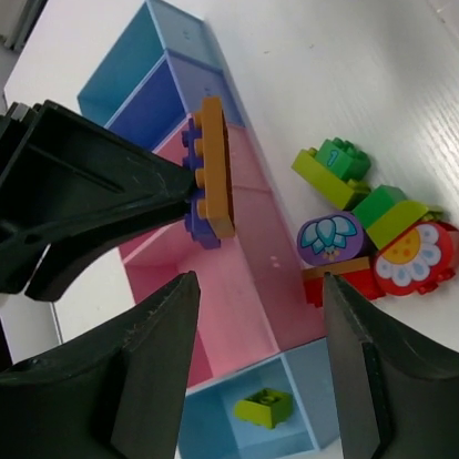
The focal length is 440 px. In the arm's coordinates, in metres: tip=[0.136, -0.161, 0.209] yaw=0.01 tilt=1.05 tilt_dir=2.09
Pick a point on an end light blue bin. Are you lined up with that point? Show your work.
End light blue bin: pixel (216, 442)
Where the gripper would land if lowered vertically: (447, 257)
Offset right in the picture ≈ -0.227 m
Offset up in the picture ≈ -0.195 m
Picture right, in the arm's axes = (cos(yaw), sin(yaw)) = (cos(0.01), sin(0.01)) = (1.000, 0.010)
Picture up, in the arm's axes = (-sin(yaw), cos(yaw)) = (-0.010, 1.000)
Move = offset right × picture right + offset up × picture up = -0.227 × (1.000, 0.010) + (-0.195) × (-0.010, 1.000) = (-0.225, -0.197) m
Goal = tip + move = (0.136, -0.161) + (-0.225, -0.197) = (-0.089, -0.358) m
Length of the move = √((-0.225)² + (-0.197)²) = 0.299 m
Lined up (within 0.02 m)? 0.299 ≥ 0.02, so no
